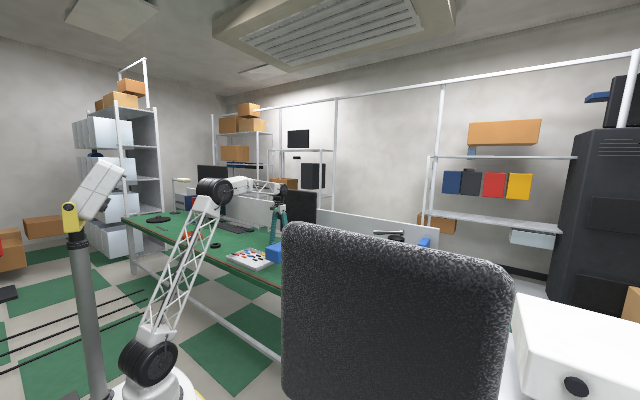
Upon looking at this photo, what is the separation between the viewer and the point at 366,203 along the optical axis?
15.593ft

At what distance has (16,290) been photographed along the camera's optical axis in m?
2.69

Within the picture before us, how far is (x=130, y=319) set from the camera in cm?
230.8

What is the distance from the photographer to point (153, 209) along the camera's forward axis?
3944mm

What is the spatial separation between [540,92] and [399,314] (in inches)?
164.94

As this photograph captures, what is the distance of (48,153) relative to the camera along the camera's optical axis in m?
4.26

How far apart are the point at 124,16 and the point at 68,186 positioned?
3442 mm

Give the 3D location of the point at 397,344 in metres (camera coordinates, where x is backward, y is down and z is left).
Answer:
(-0.474, 0.290, -0.156)

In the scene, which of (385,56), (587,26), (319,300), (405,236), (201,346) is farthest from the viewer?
(385,56)

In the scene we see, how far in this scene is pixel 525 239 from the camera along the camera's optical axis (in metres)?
2.90

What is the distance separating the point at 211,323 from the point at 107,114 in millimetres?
3939

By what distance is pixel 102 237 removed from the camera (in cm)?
359.2

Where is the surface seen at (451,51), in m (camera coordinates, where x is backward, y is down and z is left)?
(-3.647, -2.294, -2.031)

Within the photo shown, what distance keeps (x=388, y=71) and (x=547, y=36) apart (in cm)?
208.1

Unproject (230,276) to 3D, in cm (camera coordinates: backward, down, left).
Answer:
(-321.1, 104.1, 121.7)

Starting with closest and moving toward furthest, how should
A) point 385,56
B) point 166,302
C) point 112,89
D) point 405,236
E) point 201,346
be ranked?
point 166,302 → point 405,236 → point 201,346 → point 385,56 → point 112,89

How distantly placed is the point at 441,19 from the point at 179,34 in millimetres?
3596

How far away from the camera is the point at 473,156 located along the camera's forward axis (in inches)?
118.95

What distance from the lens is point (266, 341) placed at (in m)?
2.07

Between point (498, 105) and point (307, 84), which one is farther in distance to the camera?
point (307, 84)

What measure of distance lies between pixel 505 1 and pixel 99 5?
4.71 m

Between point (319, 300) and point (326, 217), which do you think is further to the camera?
point (326, 217)
